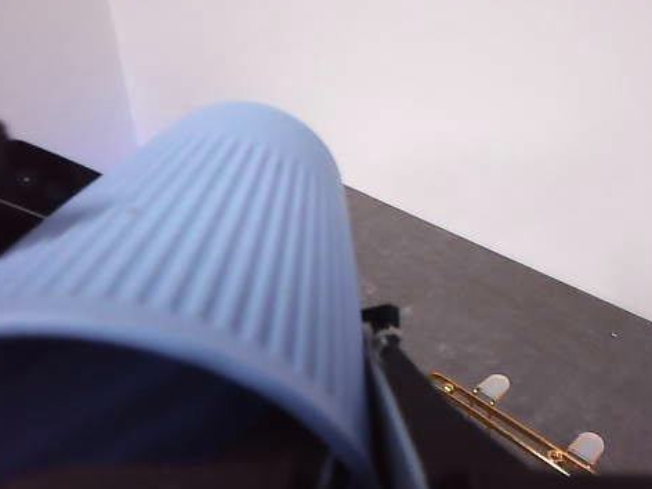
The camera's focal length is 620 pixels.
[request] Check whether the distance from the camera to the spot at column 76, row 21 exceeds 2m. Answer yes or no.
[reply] No
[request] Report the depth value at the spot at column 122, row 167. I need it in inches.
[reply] 5.5in
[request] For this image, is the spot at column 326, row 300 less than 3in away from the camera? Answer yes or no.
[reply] No
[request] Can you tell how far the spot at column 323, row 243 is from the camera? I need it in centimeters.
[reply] 12.6cm
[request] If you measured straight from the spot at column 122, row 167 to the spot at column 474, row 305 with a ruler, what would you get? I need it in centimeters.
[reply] 70.4cm
